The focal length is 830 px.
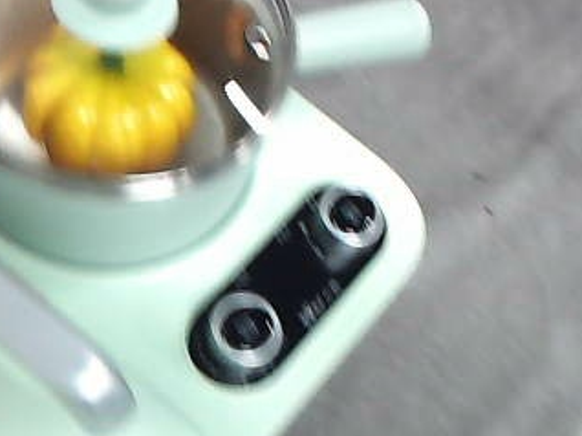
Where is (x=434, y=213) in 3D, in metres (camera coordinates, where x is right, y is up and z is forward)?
(0.090, 0.003, 0.523)

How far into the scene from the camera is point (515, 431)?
473mm

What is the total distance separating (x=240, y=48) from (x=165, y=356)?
0.148m

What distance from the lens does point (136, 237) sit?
37.0 centimetres

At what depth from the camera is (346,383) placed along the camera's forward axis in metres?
0.464

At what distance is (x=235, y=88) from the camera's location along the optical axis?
0.385 metres

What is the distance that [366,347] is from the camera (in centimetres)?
47.5

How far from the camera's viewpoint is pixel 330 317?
0.415 metres

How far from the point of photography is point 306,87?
0.543m

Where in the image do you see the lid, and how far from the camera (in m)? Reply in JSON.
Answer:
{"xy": [0, 4], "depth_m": 0.368}

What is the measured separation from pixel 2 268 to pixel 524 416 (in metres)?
0.307

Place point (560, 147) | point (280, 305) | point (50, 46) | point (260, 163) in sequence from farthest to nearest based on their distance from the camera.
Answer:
point (560, 147) → point (260, 163) → point (280, 305) → point (50, 46)

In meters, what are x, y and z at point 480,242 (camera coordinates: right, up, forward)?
(0.119, -0.016, 0.521)

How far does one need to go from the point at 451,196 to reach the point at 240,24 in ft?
0.679

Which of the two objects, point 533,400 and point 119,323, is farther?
point 533,400

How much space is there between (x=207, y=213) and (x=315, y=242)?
0.226 feet

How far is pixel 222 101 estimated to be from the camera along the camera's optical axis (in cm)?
39.6

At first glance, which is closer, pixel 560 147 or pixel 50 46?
pixel 50 46
